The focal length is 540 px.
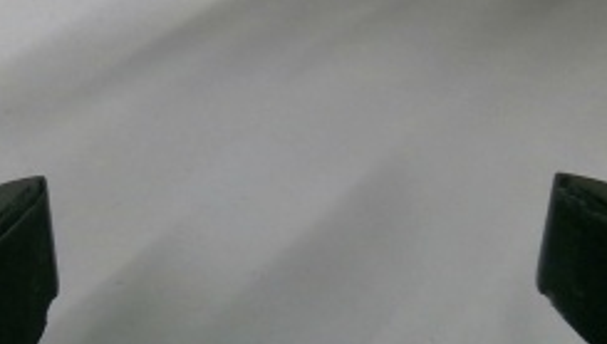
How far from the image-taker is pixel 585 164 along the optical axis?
156mm

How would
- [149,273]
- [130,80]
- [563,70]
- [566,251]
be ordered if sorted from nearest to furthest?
1. [566,251]
2. [149,273]
3. [130,80]
4. [563,70]

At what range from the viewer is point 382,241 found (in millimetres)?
137

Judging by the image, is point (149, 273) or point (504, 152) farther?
point (504, 152)

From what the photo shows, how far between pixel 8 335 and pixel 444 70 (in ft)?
0.447

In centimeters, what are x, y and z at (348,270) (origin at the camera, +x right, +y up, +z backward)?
(1.0, -2.4, -13.2)

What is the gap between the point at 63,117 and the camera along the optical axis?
0.138m

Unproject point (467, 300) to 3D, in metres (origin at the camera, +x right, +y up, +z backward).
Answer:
(0.038, -0.031, -0.133)

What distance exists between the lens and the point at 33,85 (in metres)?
0.142

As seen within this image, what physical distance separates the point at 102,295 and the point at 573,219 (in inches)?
3.75

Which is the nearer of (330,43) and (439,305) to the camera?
(439,305)

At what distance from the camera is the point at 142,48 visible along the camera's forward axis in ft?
0.500

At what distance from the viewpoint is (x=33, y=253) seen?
75mm

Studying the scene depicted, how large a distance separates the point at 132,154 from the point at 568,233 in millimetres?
100

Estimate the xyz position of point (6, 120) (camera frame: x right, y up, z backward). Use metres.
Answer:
(-0.080, 0.014, -0.135)

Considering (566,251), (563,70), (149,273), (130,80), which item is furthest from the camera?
(563,70)

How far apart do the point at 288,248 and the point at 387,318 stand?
2.8cm

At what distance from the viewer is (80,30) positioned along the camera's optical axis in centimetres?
15.2

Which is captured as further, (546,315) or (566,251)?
(546,315)

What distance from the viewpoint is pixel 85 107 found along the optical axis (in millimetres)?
141

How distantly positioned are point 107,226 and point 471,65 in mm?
115

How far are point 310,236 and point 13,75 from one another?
94 mm

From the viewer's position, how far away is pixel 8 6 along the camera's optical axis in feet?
0.500
